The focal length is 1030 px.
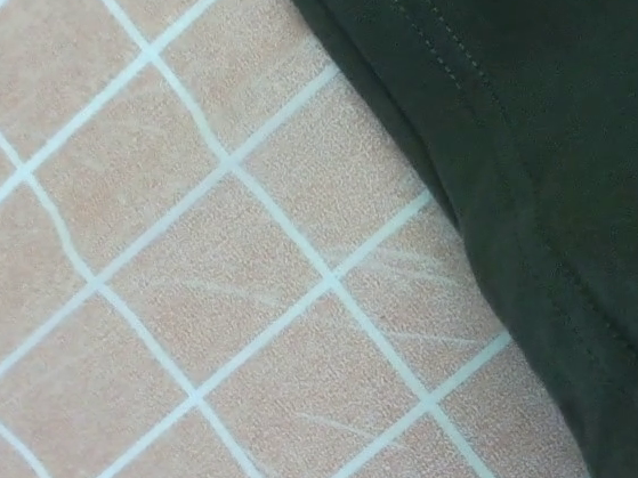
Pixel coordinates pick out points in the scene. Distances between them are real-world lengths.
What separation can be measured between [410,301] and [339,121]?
48 millimetres

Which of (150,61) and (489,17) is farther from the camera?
(150,61)

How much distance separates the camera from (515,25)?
225 mm

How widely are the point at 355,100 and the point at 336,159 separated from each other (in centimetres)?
1.5

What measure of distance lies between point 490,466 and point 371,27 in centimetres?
10.9

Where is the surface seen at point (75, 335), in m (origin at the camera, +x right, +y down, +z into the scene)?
(-0.063, 0.025, 0.286)

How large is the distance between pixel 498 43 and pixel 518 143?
0.077 feet

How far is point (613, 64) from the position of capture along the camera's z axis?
0.211 meters

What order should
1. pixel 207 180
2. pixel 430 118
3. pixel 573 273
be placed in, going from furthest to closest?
1. pixel 207 180
2. pixel 430 118
3. pixel 573 273

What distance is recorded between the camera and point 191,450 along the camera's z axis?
10.89 inches

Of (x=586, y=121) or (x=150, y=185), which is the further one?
(x=150, y=185)

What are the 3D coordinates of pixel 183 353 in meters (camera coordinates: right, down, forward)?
(-0.034, 0.029, 0.276)

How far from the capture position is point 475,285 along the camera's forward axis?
24.7 cm

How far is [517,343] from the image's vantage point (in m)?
0.232

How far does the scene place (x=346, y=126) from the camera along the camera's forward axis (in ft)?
0.843

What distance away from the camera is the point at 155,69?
0.900ft

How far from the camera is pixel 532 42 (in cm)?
22.3

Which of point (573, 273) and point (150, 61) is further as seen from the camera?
point (150, 61)

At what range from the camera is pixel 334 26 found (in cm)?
25.0

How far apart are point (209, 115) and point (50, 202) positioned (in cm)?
5.1

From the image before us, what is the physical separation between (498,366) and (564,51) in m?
0.078

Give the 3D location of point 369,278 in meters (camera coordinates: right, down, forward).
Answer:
(0.012, 0.010, 0.257)

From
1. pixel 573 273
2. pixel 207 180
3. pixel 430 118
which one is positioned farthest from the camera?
pixel 207 180
